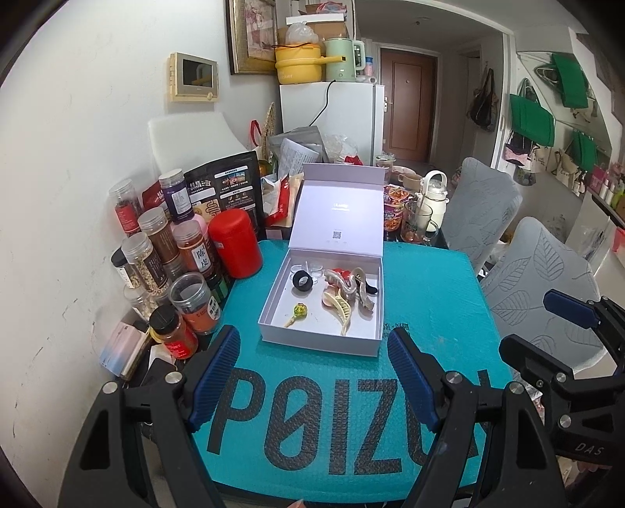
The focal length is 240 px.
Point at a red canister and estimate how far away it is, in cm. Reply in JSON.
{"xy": [231, 231], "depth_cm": 49.7}
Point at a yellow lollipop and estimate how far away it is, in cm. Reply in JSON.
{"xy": [300, 311], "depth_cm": 47.3}
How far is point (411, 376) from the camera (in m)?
0.08
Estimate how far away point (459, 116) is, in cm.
221.2
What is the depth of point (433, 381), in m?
0.07
